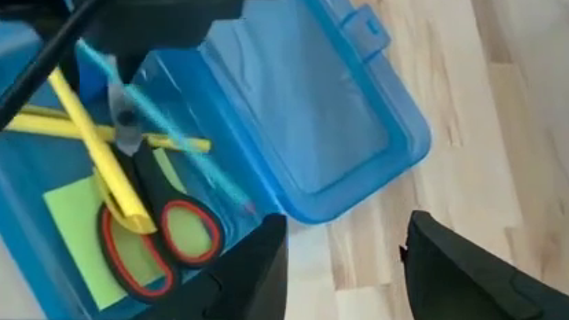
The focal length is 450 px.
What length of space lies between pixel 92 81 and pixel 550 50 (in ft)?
1.362

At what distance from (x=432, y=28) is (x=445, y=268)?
361mm

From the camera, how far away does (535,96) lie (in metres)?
0.407

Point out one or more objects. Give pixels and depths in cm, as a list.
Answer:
- tray (8, 213): 27.0 cm

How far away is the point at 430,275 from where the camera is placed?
0.280 feet

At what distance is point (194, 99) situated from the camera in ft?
1.039

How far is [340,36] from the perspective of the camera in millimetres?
361

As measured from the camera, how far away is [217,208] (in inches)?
12.07

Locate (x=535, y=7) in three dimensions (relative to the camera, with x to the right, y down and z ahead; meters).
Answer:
(0.255, -0.155, 0.440)

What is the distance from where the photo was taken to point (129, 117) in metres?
0.294

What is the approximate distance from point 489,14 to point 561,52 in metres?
0.087

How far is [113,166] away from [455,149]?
10.42 inches

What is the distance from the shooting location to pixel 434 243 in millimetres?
85

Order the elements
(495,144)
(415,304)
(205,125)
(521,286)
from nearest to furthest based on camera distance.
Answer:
1. (521,286)
2. (415,304)
3. (205,125)
4. (495,144)

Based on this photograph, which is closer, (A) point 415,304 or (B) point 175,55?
(A) point 415,304

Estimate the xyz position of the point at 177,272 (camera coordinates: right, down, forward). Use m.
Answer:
(-0.065, 0.069, 0.277)

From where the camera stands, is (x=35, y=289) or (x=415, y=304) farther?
(x=35, y=289)

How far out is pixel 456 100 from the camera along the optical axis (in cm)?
38.2
